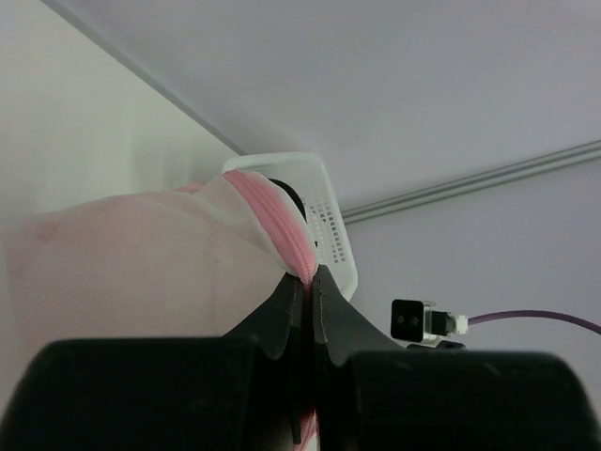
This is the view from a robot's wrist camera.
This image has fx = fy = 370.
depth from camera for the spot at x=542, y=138 It's roughly 0.720 m from the lens.
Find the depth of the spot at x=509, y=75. 0.549 m from the camera.
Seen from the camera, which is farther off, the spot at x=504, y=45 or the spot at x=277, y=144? The spot at x=277, y=144, by depth.
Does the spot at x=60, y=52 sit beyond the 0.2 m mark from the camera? yes
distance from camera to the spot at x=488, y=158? It's roughly 0.778 m from the lens.
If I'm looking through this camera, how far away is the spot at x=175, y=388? Somewhere near 0.031 m.
